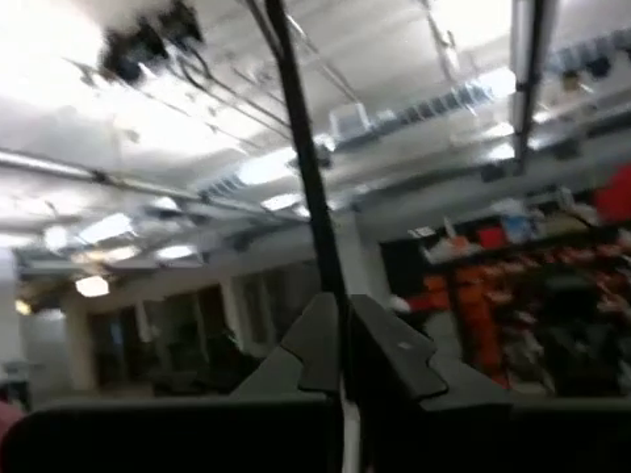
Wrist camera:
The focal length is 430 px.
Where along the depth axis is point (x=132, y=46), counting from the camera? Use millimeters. 2154 millimeters
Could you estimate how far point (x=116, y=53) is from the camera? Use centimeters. 217.2 centimeters
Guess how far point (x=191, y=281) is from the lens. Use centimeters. 480.3 centimeters
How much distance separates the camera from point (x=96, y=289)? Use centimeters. 483.7 centimeters
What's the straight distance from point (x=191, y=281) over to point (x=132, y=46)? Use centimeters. 308.1 centimeters
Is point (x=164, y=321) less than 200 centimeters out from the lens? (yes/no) No
